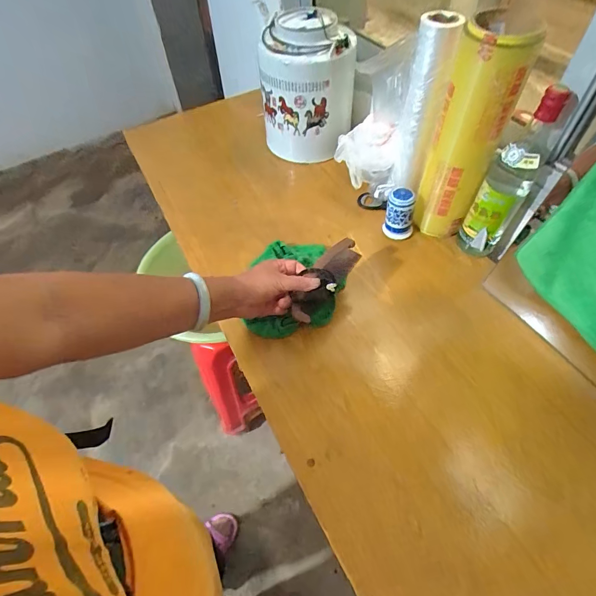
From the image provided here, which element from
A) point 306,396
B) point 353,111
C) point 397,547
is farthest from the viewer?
point 353,111

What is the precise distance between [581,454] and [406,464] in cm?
21.7

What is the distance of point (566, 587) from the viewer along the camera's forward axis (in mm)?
388

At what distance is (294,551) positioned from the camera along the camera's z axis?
1163mm

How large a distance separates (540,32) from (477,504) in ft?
1.735

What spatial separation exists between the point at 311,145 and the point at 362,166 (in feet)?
0.459

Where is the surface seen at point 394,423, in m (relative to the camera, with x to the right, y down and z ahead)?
(0.124, 0.162, 0.484)

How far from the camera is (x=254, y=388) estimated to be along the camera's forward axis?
0.526 meters

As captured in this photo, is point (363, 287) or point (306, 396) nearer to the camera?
point (306, 396)

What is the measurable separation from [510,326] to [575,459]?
0.178 metres

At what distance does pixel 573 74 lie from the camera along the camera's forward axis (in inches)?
17.30

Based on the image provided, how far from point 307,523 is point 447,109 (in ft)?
3.939

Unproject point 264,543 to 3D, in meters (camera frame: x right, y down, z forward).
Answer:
(-0.107, 0.772, 1.182)

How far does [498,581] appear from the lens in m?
0.392

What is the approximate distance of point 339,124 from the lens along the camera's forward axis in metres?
0.728

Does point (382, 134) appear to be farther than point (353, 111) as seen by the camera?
No

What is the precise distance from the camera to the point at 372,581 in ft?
1.312

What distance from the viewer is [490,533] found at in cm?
41.8

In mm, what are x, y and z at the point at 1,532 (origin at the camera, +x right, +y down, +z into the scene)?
(-152, 120, 193)

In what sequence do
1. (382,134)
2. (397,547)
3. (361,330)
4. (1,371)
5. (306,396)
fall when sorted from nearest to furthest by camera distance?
1. (1,371)
2. (397,547)
3. (306,396)
4. (361,330)
5. (382,134)

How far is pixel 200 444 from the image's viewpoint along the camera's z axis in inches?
50.53

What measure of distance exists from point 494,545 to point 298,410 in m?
0.262

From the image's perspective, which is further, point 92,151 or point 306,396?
point 92,151
